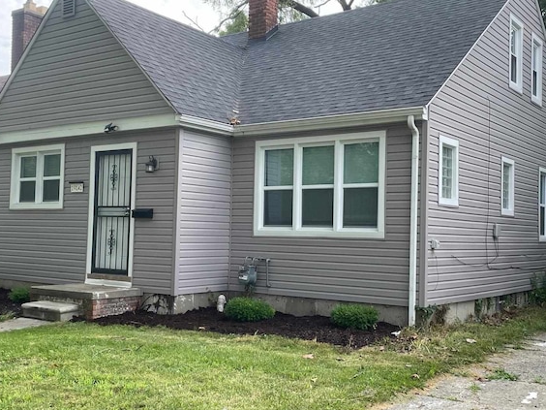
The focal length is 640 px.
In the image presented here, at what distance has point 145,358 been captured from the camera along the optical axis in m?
6.66

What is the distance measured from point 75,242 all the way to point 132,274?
1.57m

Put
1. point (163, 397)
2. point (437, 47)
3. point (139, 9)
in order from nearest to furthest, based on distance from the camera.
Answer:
point (163, 397) → point (437, 47) → point (139, 9)

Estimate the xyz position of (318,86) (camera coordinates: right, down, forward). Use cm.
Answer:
(77, -201, 1079)

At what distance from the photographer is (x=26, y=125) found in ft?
39.7

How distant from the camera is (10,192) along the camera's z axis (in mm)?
12571

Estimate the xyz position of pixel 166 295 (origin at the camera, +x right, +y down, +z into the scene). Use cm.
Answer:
(-165, 140, 993)

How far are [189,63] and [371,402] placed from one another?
7.99 m

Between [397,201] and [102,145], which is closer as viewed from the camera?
[397,201]

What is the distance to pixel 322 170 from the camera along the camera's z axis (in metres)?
9.96

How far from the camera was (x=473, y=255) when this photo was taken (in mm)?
10317

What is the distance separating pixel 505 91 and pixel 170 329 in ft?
24.4

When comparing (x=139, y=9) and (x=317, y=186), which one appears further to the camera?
(x=139, y=9)

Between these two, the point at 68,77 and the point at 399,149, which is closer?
the point at 399,149

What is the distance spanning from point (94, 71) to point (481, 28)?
6.62m

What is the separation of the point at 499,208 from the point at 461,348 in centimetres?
426

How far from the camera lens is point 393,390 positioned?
577 centimetres

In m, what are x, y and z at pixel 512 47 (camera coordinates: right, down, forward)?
(4.64, -3.06, 12.26)

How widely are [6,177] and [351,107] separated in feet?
23.7

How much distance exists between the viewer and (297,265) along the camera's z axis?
32.7 ft

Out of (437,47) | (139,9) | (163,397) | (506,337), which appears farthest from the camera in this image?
(139,9)

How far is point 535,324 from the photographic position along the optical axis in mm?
10007

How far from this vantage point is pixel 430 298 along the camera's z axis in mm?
8887
